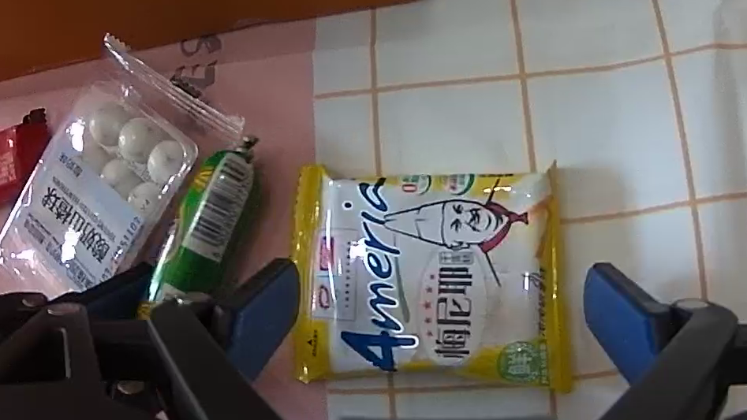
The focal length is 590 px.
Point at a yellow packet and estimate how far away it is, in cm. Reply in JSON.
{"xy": [420, 271], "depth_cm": 16.4}
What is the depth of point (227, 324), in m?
0.097
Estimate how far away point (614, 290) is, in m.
0.115
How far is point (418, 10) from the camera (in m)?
0.200
